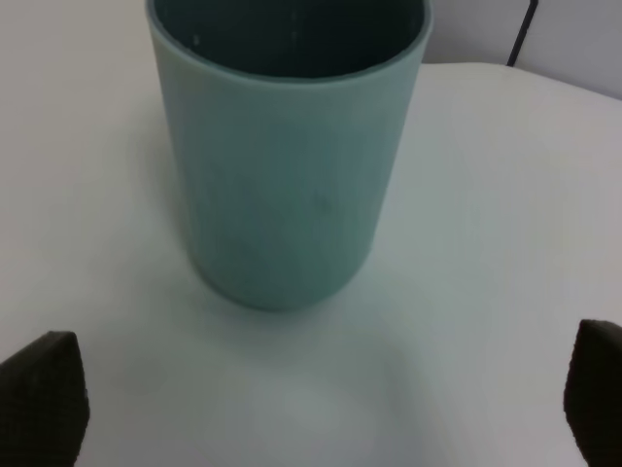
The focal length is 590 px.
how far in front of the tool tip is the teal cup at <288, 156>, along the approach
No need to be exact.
4cm.
